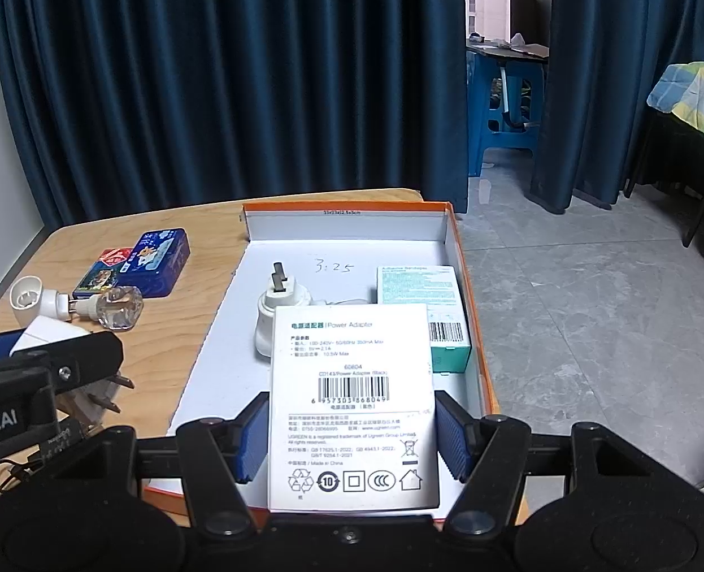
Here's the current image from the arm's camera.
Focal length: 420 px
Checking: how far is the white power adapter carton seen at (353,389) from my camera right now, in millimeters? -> 125
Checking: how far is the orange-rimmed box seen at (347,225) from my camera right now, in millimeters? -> 442
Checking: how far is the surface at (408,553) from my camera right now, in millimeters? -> 49
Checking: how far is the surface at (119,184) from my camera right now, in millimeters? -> 1069
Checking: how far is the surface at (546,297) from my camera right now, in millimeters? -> 921
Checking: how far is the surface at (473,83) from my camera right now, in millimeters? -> 1242
